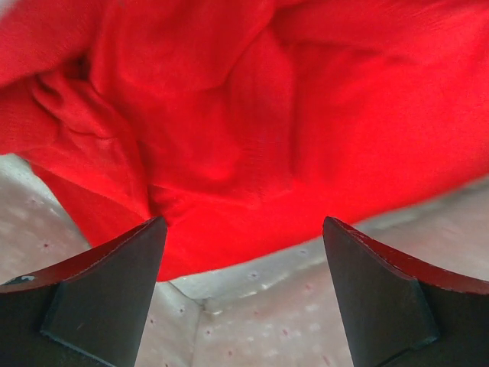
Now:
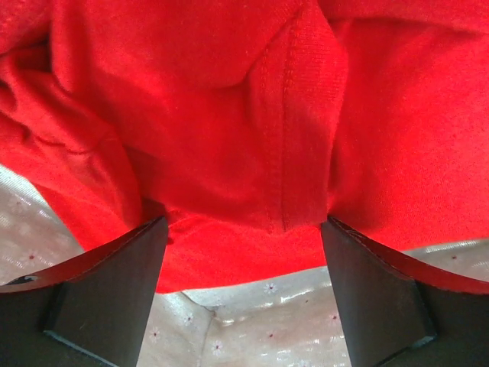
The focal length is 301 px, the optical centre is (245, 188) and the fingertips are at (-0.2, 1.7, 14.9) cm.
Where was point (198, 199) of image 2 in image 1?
[192, 181]
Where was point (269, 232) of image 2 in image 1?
[248, 204]
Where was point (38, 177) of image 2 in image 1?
[61, 171]
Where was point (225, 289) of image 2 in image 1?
[213, 278]
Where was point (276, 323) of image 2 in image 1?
[260, 308]
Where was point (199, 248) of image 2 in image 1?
[192, 231]
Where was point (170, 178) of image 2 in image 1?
[170, 165]
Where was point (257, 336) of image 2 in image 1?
[244, 320]
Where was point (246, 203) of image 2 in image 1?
[229, 180]
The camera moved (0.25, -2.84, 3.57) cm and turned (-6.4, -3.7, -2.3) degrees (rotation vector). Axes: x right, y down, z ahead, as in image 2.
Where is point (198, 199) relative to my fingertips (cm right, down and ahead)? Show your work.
Same point in image 1: (192, 181)
Lens distortion: small
With the camera's turn undone = (192, 181) rotated by (6.4, 3.7, 2.3) degrees = (212, 146)
Shift in y = 146 - 199 = -53 px
Pixels from centre = 146 - 188 = -42 px
Depth = (focal length * move down - pixels from centre * move ahead) / shift = (301 * (-2.84) - (-42) * 3.57) / (-53) = (-854.84 - (-149.94)) / (-53) = -704.9 / (-53) = 13.3 cm
Right of the camera = (x - centre x) * depth / focal length = (198 - 245) * 13.3 / 301 = -2.1 cm
Down from the camera = (y - centre y) * depth / focal length = (199 - 188) * 13.3 / 301 = 0.5 cm
Offset = (right, down, depth) - fingertips = (-2.1, 0.5, 13.3) - (-0.2, 1.7, 14.9) = (-1.9, -1.2, -1.6) cm
Would the fingertips close on that exact spot? no
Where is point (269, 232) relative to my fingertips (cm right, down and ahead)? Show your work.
Same point in image 1: (248, 204)
Lens distortion: small
With the camera's turn undone = (248, 204) rotated by (6.4, 3.7, 2.3) degrees = (268, 171)
Shift in y = 171 - 232 = -61 px
Pixels from centre = 171 - 188 = -17 px
Depth = (focal length * move down - pixels from centre * move ahead) / shift = (301 * (-2.84) - (-17) * 3.57) / (-61) = (-854.84 - (-60.69)) / (-61) = -794.15 / (-61) = 13.0 cm
Right of the camera = (x - centre x) * depth / focal length = (269 - 245) * 13.0 / 301 = 1.0 cm
Down from the camera = (y - centre y) * depth / focal length = (232 - 188) * 13.0 / 301 = 1.9 cm
Offset = (right, down, depth) - fingertips = (1.0, 1.9, 13.0) - (-0.2, 1.7, 14.9) = (1.2, 0.2, -1.9) cm
Would the fingertips close on that exact spot? maybe
